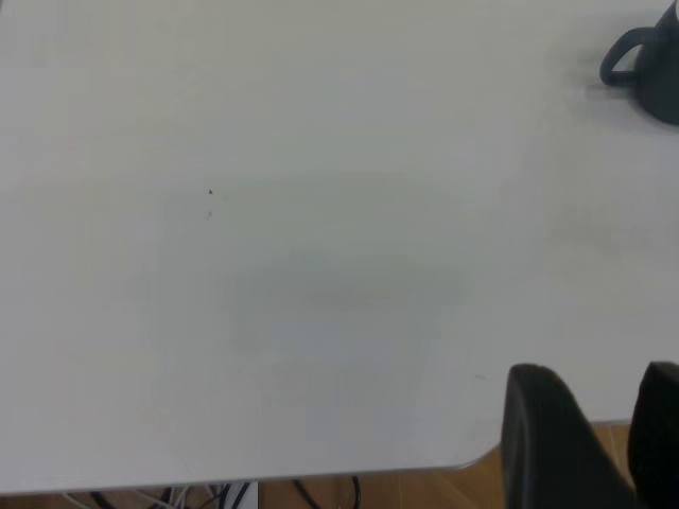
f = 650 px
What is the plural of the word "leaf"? The plural of "leaf" is "leaves".
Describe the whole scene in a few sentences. A mostly bare white tabletop fills the view, with part of a dark mug showing at the upper right. Two black gripper fingers reach in from the lower right. Below the table's edge there is a brown, wood-like surface and some black and light-coloured cables.
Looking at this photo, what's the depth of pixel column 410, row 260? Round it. 52 cm
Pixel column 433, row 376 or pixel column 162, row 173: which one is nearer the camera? pixel column 433, row 376
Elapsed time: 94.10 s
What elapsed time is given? The elapsed time given is 94.10 s.
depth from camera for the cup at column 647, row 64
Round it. 55 cm
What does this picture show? It shows a nearly empty white table with a dark mug at its corner of the view and black gripper fingers near the table's edge.
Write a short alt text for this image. A white table seen from above, with a dark mug and black gripper fingers partly in view.
